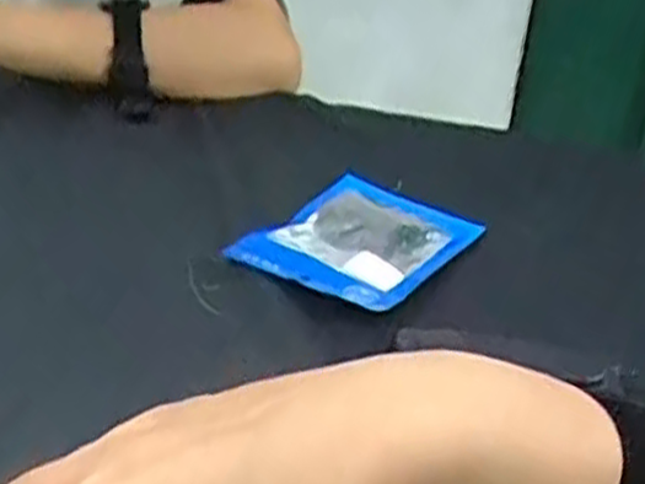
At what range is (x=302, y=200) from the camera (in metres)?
0.591

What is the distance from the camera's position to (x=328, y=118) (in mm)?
680

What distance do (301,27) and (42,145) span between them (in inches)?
71.50

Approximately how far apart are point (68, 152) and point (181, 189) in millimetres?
88

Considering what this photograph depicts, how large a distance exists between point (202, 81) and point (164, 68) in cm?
3.8

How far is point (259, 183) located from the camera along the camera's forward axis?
1.955ft

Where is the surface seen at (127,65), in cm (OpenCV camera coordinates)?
(-14.1, -12.7, 67.0)

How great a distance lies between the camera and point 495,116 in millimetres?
2109

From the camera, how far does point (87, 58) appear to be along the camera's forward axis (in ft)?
2.156

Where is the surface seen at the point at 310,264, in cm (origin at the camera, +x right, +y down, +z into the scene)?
(-0.7, 1.2, 49.7)

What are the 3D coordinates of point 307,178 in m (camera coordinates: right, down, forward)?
(-0.010, -0.042, 0.617)

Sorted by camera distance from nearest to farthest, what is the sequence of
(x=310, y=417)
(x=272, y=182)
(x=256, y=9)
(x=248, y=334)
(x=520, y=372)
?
(x=310, y=417), (x=520, y=372), (x=248, y=334), (x=272, y=182), (x=256, y=9)

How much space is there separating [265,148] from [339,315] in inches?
7.96

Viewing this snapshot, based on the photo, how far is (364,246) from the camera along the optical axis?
540mm

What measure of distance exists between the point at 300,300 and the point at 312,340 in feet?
0.093

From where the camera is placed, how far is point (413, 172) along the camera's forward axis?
0.760 metres

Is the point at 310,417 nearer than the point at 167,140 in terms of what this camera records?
Yes

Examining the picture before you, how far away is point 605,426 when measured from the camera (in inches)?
10.40

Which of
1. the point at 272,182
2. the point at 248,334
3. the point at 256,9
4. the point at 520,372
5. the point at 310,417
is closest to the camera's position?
the point at 310,417

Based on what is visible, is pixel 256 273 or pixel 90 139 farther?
pixel 90 139

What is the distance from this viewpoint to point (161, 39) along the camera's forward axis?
76.7 centimetres

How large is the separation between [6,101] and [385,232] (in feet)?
0.986
